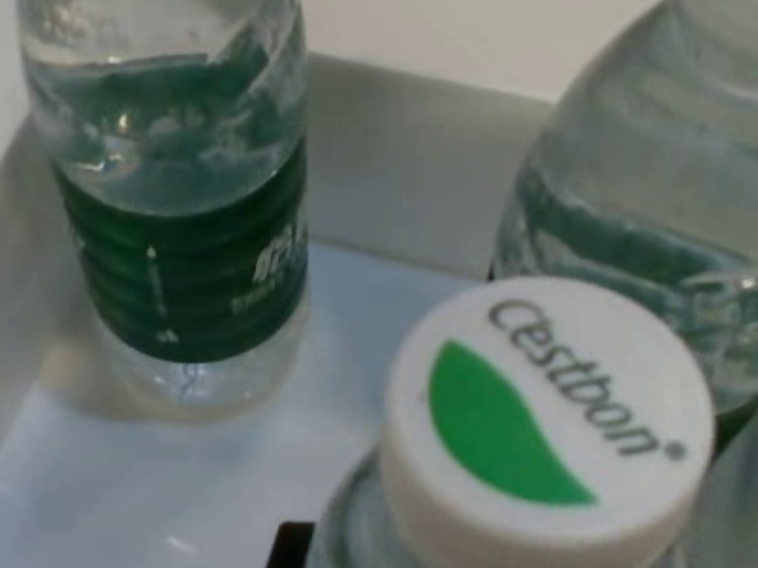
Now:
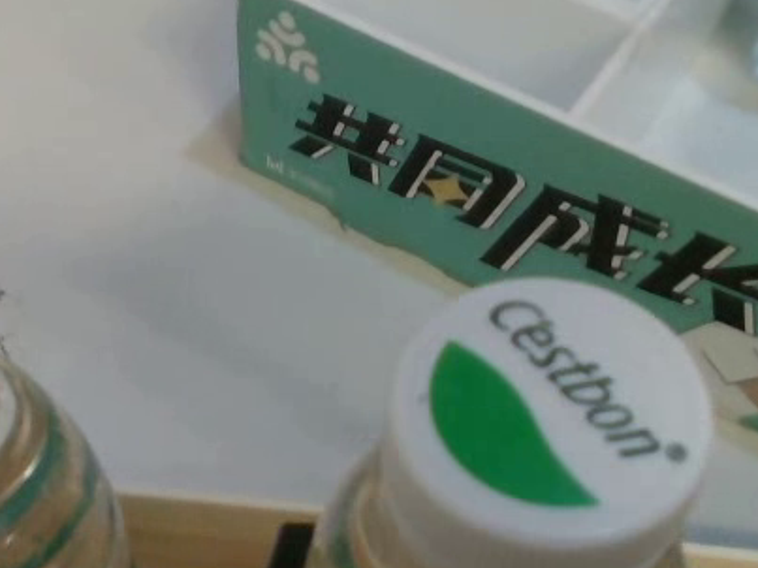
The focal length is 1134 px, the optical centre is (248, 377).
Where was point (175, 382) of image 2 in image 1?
out of view
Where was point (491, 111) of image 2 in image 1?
out of view
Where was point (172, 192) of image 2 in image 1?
out of view
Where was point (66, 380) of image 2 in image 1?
out of view
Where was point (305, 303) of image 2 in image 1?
out of view
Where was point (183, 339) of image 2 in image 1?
out of view
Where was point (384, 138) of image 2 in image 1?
out of view
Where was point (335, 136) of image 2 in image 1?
out of view
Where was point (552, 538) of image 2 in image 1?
moved
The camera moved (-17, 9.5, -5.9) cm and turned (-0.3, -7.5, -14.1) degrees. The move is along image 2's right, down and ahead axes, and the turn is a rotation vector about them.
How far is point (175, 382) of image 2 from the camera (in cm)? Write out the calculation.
Same point in image 1: out of view, so can't triangulate
Estimated depth ≈ 35.0 cm
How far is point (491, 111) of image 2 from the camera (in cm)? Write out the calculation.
Same point in image 1: out of view, so can't triangulate
Estimated depth ≈ 30.3 cm
